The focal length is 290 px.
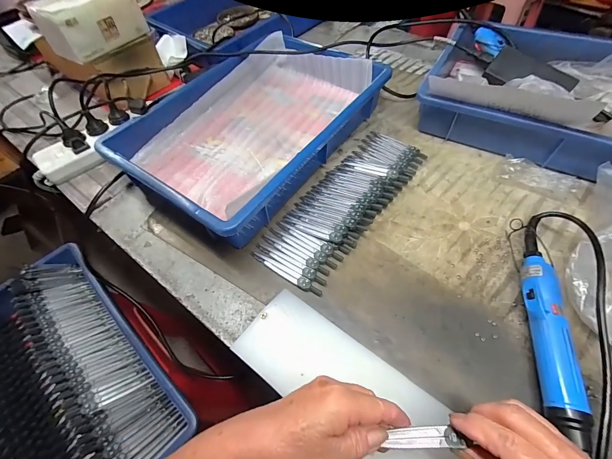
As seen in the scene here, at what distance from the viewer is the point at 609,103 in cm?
45.9

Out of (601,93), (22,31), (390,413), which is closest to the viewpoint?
(390,413)

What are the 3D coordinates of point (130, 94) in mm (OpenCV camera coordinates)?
(-349, -270, 584)

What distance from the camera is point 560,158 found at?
43.3 centimetres

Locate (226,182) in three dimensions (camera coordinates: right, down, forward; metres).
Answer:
(-0.122, -0.072, 0.448)

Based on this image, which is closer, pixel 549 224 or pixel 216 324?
pixel 216 324

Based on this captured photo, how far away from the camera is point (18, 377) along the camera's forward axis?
1.412 feet

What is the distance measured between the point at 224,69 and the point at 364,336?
1.704ft

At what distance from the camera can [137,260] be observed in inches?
15.87

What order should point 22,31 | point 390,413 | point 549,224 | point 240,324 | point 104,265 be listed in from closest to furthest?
point 390,413 → point 240,324 → point 549,224 → point 22,31 → point 104,265

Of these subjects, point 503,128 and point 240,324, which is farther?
point 503,128

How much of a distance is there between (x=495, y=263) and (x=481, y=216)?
7.6 centimetres

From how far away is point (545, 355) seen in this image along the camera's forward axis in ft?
0.98

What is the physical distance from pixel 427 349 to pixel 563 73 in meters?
0.49

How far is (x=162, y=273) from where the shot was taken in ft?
1.29

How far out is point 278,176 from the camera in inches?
14.94

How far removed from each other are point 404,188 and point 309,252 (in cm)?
19.1

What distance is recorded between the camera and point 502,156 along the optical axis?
476 mm

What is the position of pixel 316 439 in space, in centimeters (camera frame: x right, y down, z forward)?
(0.7, 13.6, 19.0)

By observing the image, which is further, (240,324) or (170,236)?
(170,236)

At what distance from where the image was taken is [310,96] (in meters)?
0.58

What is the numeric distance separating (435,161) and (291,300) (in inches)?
13.19

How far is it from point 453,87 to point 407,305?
0.33 metres
